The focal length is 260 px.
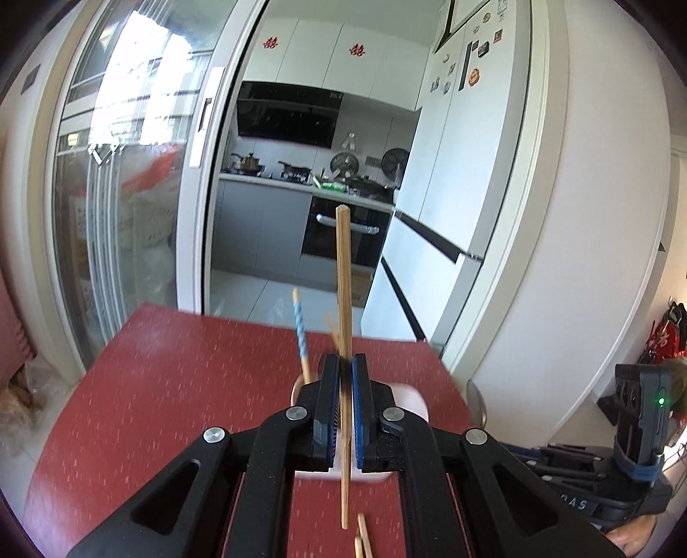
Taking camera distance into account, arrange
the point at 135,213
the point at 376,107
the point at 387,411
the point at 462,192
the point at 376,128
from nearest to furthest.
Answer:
the point at 387,411 → the point at 135,213 → the point at 462,192 → the point at 376,107 → the point at 376,128

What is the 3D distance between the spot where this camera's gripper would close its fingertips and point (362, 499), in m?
0.28

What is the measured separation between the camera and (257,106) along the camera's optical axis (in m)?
1.77

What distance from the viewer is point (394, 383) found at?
51.7 cm

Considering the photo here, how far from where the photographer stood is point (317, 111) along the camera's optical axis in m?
1.83

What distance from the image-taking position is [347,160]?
2144 mm

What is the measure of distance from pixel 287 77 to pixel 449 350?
6.935 ft

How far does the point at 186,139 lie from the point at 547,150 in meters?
0.74

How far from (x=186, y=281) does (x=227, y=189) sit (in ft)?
4.94

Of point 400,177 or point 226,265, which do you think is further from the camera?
point 400,177

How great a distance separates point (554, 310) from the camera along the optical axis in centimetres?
52.0

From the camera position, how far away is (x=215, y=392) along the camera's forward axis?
0.38 meters

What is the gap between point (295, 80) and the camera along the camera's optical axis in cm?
149.8

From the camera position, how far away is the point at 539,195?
40.9cm

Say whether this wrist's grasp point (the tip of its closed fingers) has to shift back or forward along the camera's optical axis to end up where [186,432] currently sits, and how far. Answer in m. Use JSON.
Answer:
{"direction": "forward", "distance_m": 0.164}

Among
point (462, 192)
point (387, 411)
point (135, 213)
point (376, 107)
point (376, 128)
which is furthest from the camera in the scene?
point (376, 128)

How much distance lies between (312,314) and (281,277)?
0.49 m

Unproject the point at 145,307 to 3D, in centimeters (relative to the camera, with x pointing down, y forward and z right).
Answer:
(3.3, 51.2, -49.0)

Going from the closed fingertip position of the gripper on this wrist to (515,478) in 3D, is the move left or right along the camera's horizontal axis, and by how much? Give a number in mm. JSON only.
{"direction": "right", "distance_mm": 45}

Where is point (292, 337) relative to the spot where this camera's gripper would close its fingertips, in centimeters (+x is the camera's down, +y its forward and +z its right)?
(6.4, 45.2, -12.2)

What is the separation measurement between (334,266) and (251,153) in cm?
127.9

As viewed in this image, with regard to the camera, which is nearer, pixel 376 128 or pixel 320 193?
pixel 320 193

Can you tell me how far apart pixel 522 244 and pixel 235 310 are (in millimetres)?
1570

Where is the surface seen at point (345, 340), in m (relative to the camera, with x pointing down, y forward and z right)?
(0.022, 0.125, 0.000)

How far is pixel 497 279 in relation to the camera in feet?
1.61

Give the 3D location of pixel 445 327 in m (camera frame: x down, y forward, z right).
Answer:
(0.096, 0.714, 0.281)

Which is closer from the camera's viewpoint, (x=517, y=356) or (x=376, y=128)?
(x=517, y=356)
